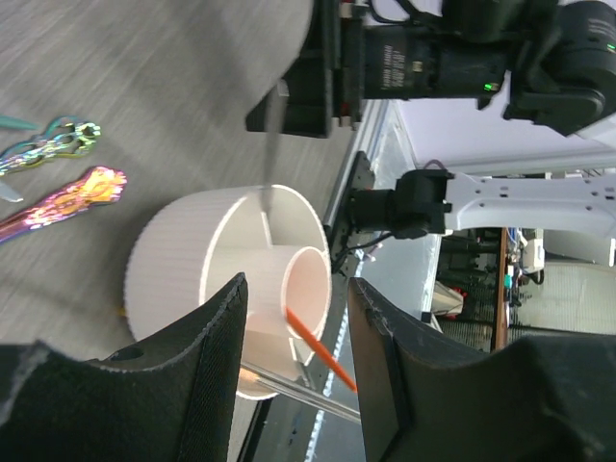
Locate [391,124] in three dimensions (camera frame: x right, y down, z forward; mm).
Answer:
(160, -211, 736)

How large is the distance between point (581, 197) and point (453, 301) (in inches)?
121.12

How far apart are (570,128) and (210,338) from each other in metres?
0.313

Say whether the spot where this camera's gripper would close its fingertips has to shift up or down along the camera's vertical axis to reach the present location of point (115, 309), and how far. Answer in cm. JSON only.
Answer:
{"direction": "down", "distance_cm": 3.5}

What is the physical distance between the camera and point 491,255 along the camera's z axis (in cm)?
322.3

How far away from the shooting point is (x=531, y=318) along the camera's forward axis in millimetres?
3921

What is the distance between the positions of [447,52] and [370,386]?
262 mm

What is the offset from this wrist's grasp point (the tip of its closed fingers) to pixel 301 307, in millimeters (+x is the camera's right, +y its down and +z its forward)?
(-2, 38, 134)

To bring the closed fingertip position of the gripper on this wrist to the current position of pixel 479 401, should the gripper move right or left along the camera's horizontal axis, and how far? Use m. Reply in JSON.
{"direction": "right", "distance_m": 0.024}

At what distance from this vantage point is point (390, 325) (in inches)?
3.57

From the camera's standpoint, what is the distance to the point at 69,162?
238mm

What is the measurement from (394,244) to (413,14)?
1.734ft

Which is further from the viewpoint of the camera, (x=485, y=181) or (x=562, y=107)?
(x=485, y=181)

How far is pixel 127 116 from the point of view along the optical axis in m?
0.271

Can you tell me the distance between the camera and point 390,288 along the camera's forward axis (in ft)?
2.414

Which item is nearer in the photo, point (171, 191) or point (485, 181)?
point (171, 191)

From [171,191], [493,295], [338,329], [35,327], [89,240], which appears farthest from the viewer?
[493,295]

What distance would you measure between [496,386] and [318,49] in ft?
0.912

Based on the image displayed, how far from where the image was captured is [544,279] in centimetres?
403.4

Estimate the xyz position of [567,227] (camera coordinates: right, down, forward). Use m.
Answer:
(0.299, -0.006, 0.433)

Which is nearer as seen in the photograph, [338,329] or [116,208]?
[116,208]

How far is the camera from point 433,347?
0.245ft

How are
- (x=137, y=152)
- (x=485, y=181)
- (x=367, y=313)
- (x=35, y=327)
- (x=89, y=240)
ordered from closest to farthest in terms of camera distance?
1. (x=367, y=313)
2. (x=35, y=327)
3. (x=89, y=240)
4. (x=137, y=152)
5. (x=485, y=181)

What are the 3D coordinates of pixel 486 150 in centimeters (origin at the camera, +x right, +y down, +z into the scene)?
(38.1, -17.7, 80.5)

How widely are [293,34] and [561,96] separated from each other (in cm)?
31.4

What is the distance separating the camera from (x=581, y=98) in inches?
9.98

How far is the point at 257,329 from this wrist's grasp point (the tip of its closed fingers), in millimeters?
123
